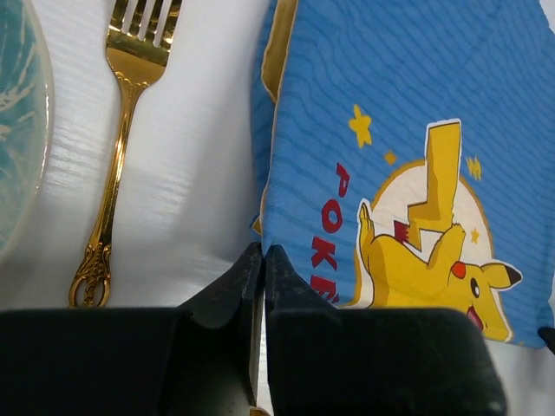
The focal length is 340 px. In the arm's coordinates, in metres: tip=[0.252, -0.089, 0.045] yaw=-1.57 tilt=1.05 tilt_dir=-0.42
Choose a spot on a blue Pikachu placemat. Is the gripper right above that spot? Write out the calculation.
Blue Pikachu placemat: pixel (403, 149)
Where the gripper would land: (227, 245)
Offset right in the image ≈ 0.146 m
Offset up in the image ≈ 0.068 m
Image right, in the arm's axes = (cos(yaw), sin(yaw)) = (cos(-1.57), sin(-1.57)) = (0.001, -1.000)
Image up, in the arm's axes = (-sin(yaw), cos(yaw)) = (1.000, 0.001)
Move = offset right · image right + offset up · image up = 0.146 · (0.001, -1.000) + 0.068 · (1.000, 0.001) = (0.068, -0.146) m
Goal = tip + move = (0.252, -0.089) + (0.068, -0.146) = (0.320, -0.235) m
Distance to move = √(0.068² + (-0.146)²) = 0.161 m
Lined up (within 0.02 m)? 0.161 ≥ 0.02, so no
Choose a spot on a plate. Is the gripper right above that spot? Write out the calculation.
Plate: pixel (26, 69)
Where the gripper would land: (227, 245)
Offset right in the image ≈ -0.088 m
Offset up in the image ≈ 0.072 m
Image right, in the arm's axes = (cos(yaw), sin(yaw)) = (cos(-1.57), sin(-1.57)) = (0.001, -1.000)
Image up, in the arm's axes = (-sin(yaw), cos(yaw)) = (1.000, 0.001)
Move = offset right · image right + offset up · image up = -0.088 · (0.001, -1.000) + 0.072 · (1.000, 0.001) = (0.072, 0.088) m
Goal = tip + move = (0.252, -0.089) + (0.072, 0.088) = (0.324, -0.001) m
Distance to move = √(0.072² + 0.088²) = 0.114 m
Lined up (within 0.02 m)? 0.114 ≥ 0.02, so no
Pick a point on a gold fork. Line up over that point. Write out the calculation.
Gold fork: pixel (137, 61)
Where the gripper would land: (227, 245)
Offset right in the image ≈ -0.047 m
Offset up in the image ≈ 0.086 m
Image right, in the arm's axes = (cos(yaw), sin(yaw)) = (cos(-1.57), sin(-1.57)) = (0.001, -1.000)
Image up, in the arm's axes = (-sin(yaw), cos(yaw)) = (1.000, 0.001)
Move = offset right · image right + offset up · image up = -0.047 · (0.001, -1.000) + 0.086 · (1.000, 0.001) = (0.086, 0.047) m
Goal = tip + move = (0.252, -0.089) + (0.086, 0.047) = (0.338, -0.042) m
Distance to move = √(0.086² + 0.047²) = 0.098 m
Lined up already (within 0.02 m)? 0.098 ≥ 0.02, so no
